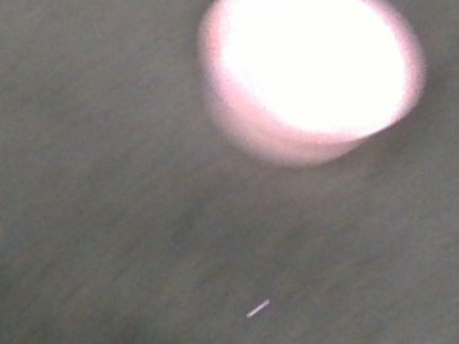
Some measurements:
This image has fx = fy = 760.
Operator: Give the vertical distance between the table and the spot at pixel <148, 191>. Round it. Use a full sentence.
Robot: Relative to the table, the height of the spot at pixel <148, 191> is 0 centimeters.
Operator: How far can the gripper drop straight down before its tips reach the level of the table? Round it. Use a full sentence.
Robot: The fingertips are 25 centimeters off the table.
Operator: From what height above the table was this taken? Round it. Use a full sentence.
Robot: The lens's height over the table is 35 centimeters.
